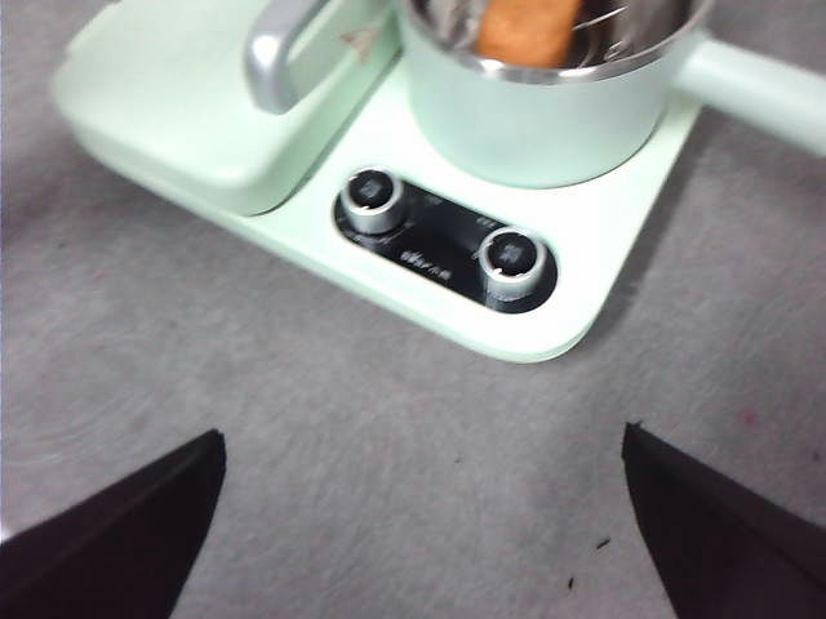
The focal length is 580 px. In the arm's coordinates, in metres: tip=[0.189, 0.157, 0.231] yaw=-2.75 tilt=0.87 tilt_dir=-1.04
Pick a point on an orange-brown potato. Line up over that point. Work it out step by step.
Orange-brown potato: at (528, 30)
Spot straight below the gripper: (480, 549)
Offset right in the picture ≈ 0.038 m
Offset up in the picture ≈ 0.223 m
Picture right, in the arm's axes = (cos(yaw), sin(yaw)) = (cos(-2.75), sin(-2.75)) = (-0.924, -0.382)
Picture up, in the arm's axes = (-sin(yaw), cos(yaw)) = (0.382, -0.924)
Move = offset right * picture right + offset up * picture up = 0.038 * (-0.924, -0.382) + 0.223 * (0.382, -0.924) = (0.050, -0.221) m
Target = tip + move = (0.189, 0.157) + (0.050, -0.221) = (0.239, -0.064) m
Length of the move = sqrt(0.050^2 + (-0.221)^2) = 0.227 m
Lined up already (within 0.02 m)? 0.227 >= 0.02, so no
